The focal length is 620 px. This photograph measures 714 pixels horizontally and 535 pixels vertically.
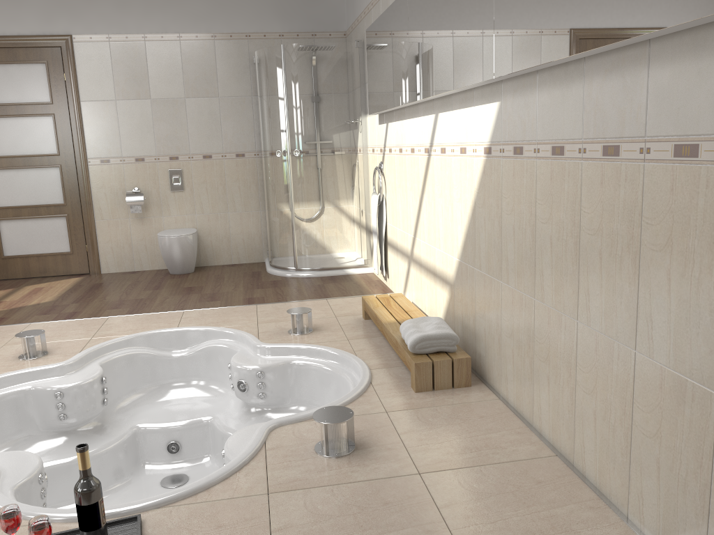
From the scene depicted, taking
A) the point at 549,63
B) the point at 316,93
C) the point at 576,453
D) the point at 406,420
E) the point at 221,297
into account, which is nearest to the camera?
the point at 549,63

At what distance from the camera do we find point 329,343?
3.47 metres

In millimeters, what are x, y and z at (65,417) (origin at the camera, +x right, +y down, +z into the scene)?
(-1485, 767, 3155)

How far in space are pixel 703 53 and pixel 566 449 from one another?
4.34 ft

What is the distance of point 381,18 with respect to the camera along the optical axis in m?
3.98

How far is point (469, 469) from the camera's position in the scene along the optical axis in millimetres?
2067

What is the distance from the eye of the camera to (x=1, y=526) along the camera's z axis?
1.64 m

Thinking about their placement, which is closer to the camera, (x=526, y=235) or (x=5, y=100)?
(x=526, y=235)

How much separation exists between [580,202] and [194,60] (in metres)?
4.61

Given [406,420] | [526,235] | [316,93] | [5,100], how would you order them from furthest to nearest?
[5,100]
[316,93]
[406,420]
[526,235]

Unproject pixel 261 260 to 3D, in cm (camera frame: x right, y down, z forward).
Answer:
(-94, -7, 605)

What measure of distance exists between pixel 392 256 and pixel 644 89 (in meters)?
3.03

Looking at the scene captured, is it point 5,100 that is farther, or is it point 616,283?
point 5,100

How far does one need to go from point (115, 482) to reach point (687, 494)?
276cm

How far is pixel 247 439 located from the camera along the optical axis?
246 cm

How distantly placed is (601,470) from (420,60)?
2.17 m

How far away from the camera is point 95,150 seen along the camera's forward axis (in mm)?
5603

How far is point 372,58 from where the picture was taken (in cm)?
432

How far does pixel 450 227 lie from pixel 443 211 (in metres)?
0.13

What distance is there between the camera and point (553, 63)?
1.89 m

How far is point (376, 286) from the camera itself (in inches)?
189

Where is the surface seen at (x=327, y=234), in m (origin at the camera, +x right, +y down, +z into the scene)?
(-0.25, -0.28, 5.23)

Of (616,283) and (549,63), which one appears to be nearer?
(616,283)
